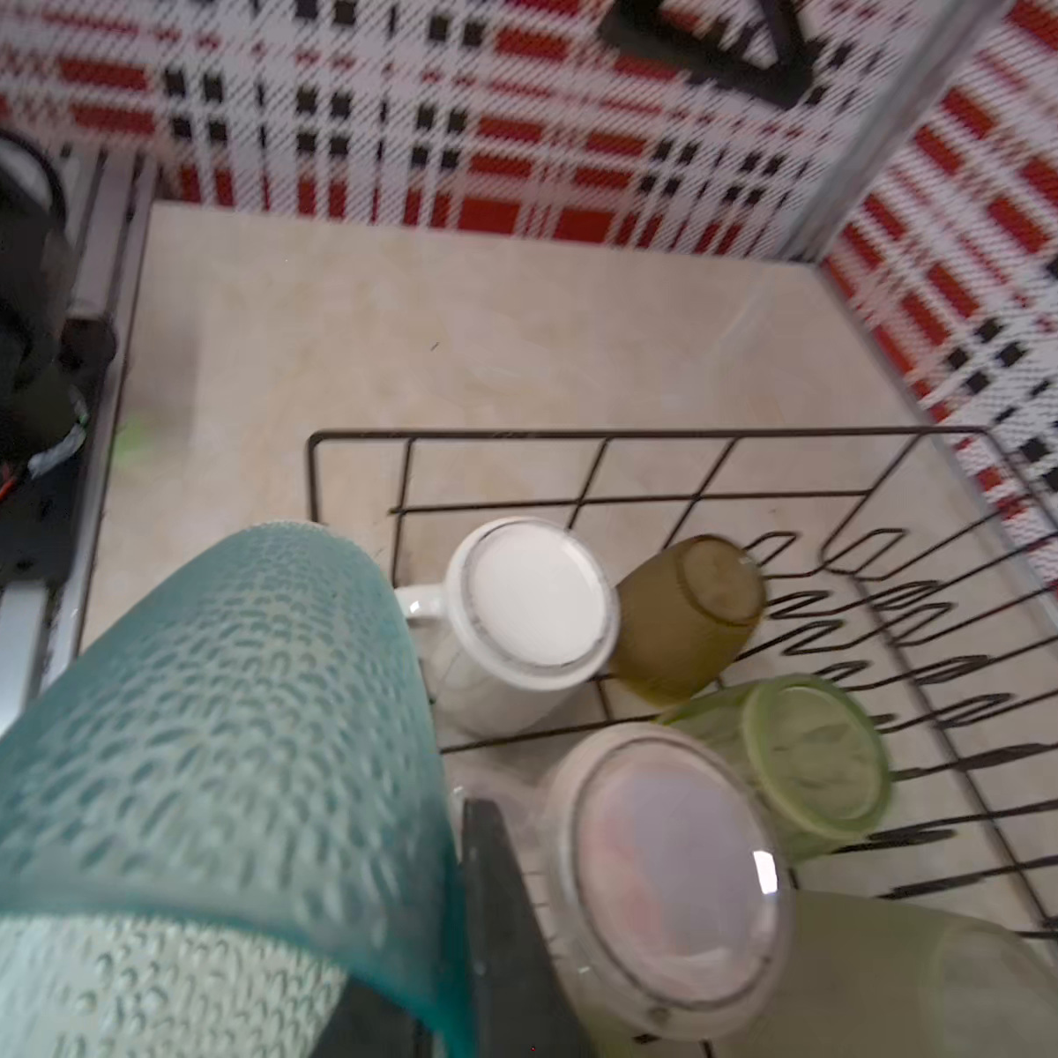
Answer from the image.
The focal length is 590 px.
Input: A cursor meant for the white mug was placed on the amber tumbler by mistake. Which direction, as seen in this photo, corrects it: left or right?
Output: Left
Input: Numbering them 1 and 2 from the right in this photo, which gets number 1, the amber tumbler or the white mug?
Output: The amber tumbler
